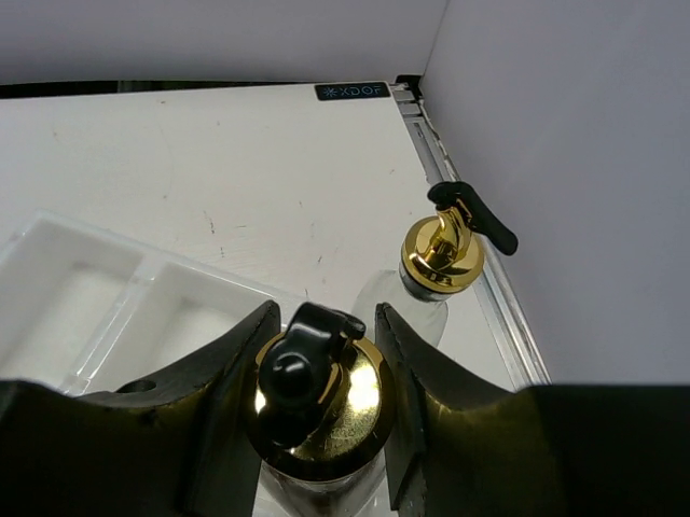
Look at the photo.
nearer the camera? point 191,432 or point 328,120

point 191,432

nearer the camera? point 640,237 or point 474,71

point 640,237

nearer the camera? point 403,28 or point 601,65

point 601,65

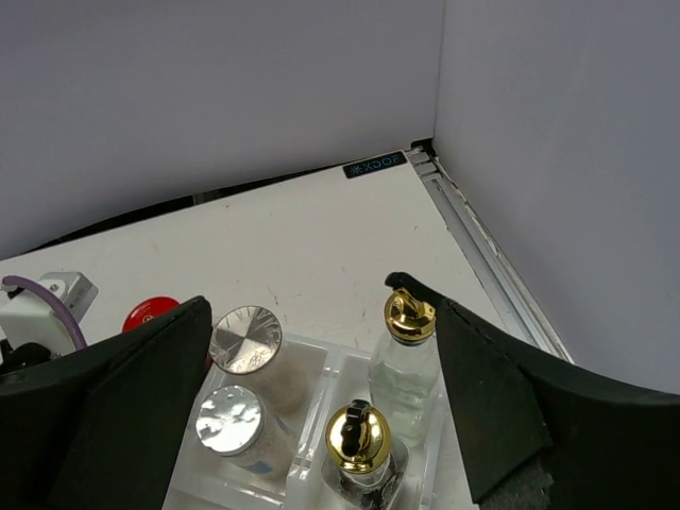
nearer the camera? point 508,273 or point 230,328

point 230,328

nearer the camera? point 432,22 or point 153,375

point 153,375

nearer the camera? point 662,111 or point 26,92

point 662,111

